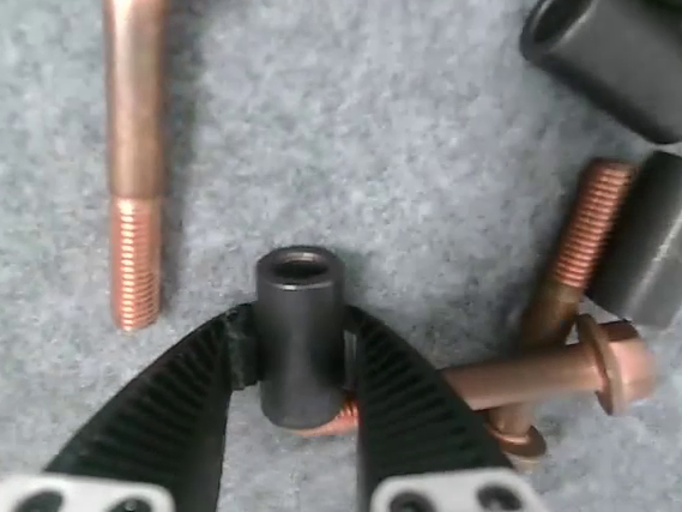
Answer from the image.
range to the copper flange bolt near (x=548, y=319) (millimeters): 118
